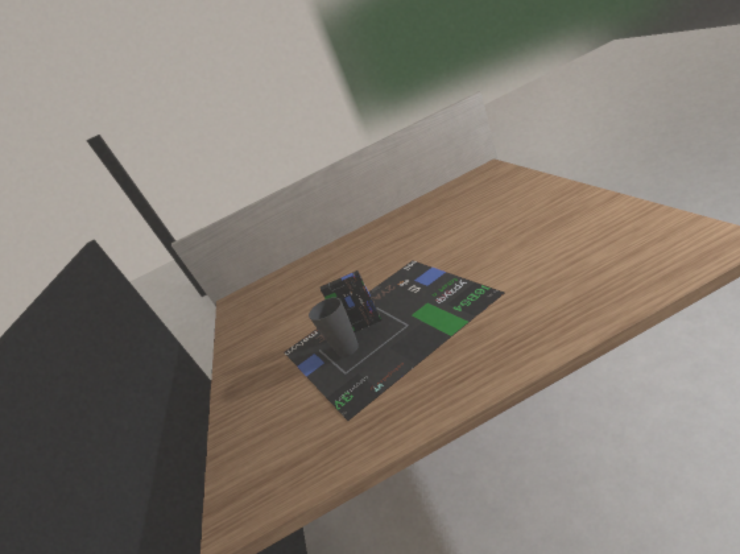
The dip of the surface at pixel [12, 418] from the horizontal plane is 90 degrees.
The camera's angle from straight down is 63 degrees.
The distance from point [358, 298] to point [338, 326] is 3.4 inches.
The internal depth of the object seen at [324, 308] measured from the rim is 3.8 inches.
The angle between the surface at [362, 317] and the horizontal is 90 degrees.
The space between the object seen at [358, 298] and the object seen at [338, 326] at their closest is 0.5 inches.
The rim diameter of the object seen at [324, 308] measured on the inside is 2.4 inches.
